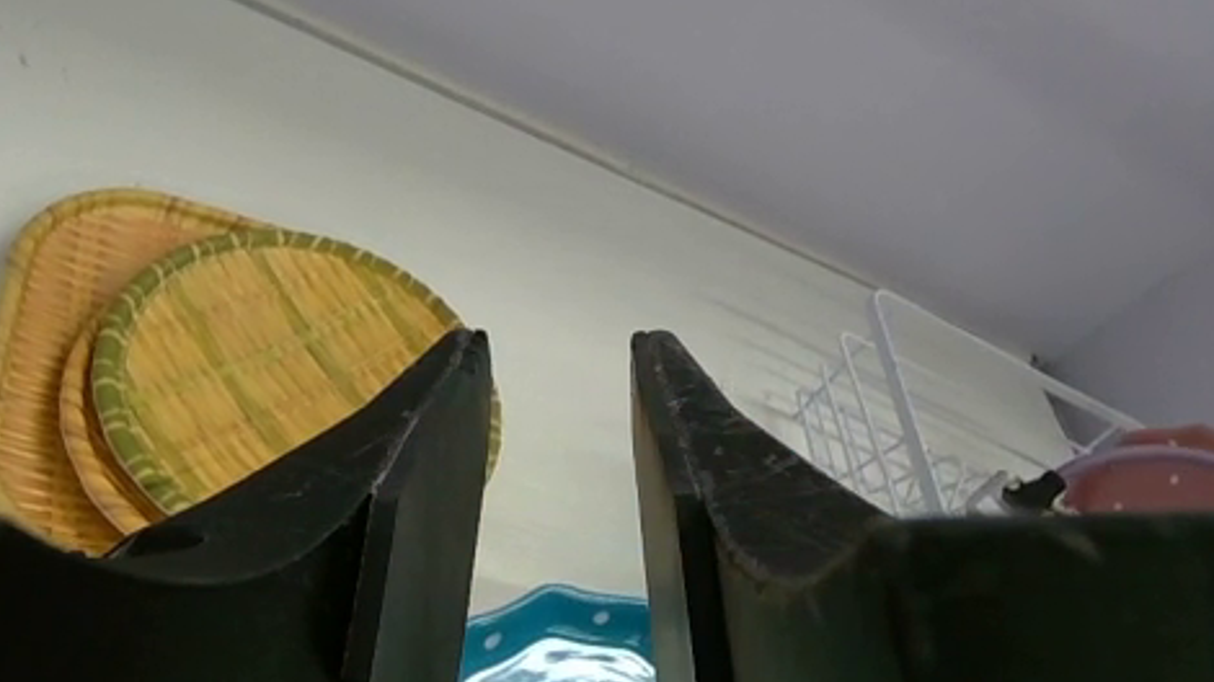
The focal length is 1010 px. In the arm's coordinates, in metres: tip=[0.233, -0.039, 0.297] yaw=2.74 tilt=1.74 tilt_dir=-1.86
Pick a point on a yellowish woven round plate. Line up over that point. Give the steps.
Yellowish woven round plate: pixel (254, 339)
Spot straight below the gripper: below the image
Error right in the image ≈ -0.006 m
Error up in the image ≈ 0.215 m
Image right, in the arm's axes = (cos(yaw), sin(yaw)) = (cos(2.74), sin(2.74)) = (-0.920, 0.391)
Image up, in the arm's axes = (-sin(yaw), cos(yaw)) = (-0.391, -0.920)
Move = error right × image right + error up × image up = -0.006 × (-0.920, 0.391) + 0.215 × (-0.391, -0.920) = (-0.079, -0.200) m
Goal = tip + move = (0.233, -0.039) + (-0.079, -0.200) = (0.154, -0.239) m
Distance to move = √((-0.079)² + (-0.200)²) = 0.215 m
Lined up to begin with (within 0.02 m)? 0.215 ≥ 0.02, so no
